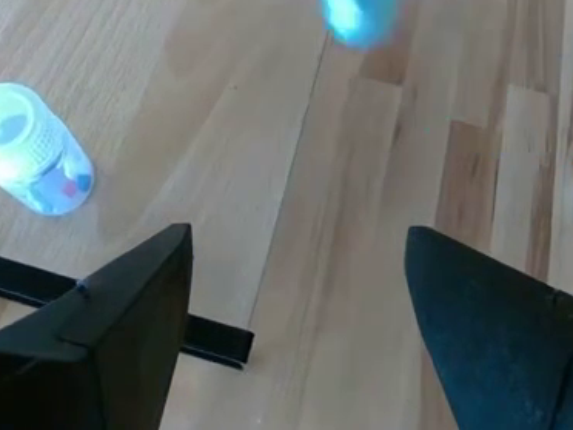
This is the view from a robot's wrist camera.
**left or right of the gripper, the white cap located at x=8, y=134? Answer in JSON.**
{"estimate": "left"}

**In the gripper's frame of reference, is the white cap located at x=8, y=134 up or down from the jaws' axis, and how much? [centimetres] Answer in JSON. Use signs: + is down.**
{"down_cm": -0.6}

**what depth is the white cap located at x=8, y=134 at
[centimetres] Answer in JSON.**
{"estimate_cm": 17.0}

